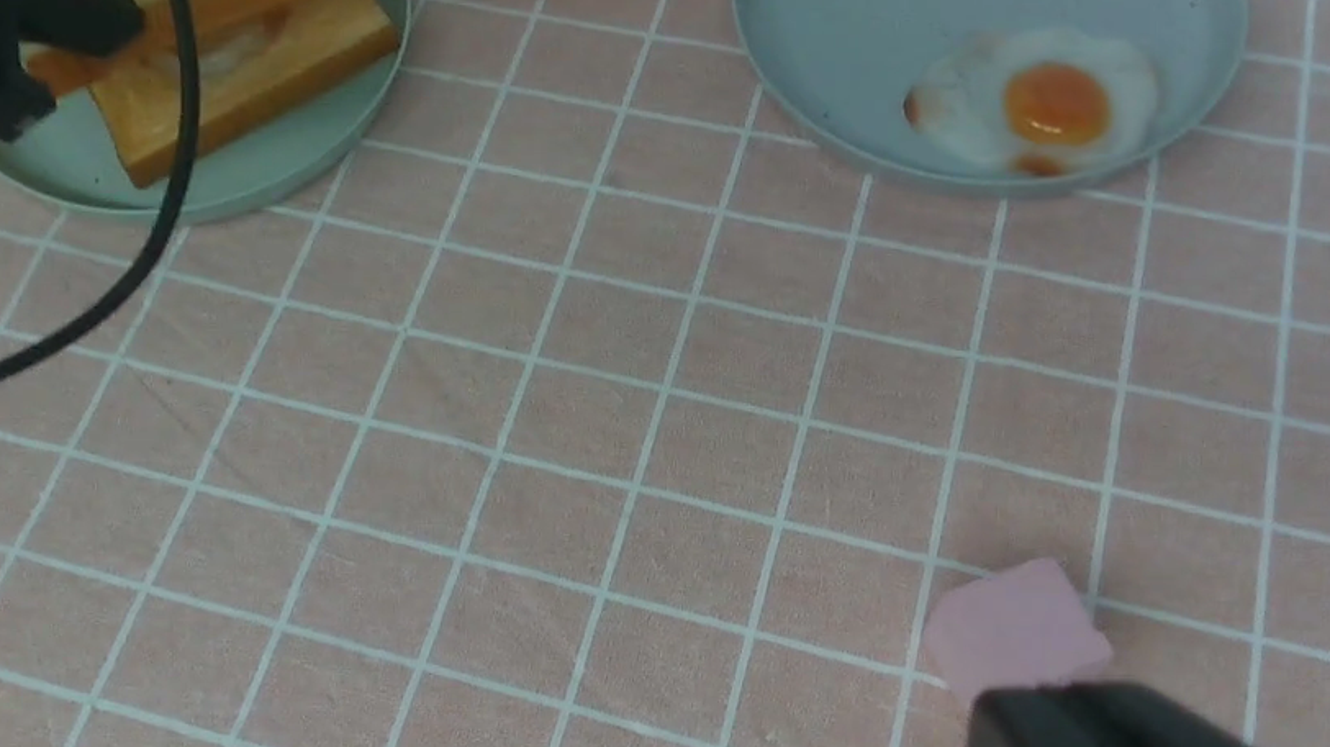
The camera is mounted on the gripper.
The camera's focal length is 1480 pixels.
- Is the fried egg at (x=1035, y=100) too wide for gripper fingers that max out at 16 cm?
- No
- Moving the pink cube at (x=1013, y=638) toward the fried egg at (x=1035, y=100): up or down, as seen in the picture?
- Up
